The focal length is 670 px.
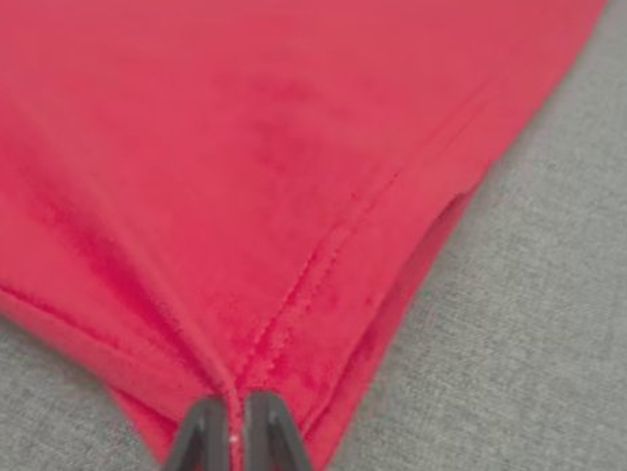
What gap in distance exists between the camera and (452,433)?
0.462ft

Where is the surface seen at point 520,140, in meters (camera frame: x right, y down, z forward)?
(0.055, -0.025, 0.199)

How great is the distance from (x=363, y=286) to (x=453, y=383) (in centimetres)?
2.9

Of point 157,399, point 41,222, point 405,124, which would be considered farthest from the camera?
point 405,124

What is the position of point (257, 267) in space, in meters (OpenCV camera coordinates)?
(-0.013, 0.007, 0.150)

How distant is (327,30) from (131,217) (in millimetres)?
90

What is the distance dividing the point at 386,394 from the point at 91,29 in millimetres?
134

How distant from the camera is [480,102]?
20.0 cm

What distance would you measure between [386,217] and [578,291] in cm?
4.9

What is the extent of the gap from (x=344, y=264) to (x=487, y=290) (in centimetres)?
3.6

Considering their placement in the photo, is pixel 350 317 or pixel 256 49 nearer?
pixel 350 317

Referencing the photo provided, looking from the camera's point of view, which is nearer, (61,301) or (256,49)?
(61,301)

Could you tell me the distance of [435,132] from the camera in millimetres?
187

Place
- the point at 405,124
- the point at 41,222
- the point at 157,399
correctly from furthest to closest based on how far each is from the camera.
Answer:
the point at 405,124 → the point at 41,222 → the point at 157,399

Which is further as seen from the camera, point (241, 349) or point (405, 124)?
point (405, 124)

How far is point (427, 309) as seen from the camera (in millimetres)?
159

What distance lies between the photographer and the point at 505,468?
0.451ft

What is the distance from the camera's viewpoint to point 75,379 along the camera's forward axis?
0.461 feet

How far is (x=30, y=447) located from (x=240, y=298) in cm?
5.4

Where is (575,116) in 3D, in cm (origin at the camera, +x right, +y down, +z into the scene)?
(7.3, -3.2, 20.9)

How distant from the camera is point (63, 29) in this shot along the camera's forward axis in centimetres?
19.8

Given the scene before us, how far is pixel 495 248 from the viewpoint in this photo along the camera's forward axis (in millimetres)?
173

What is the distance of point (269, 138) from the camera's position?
0.18m
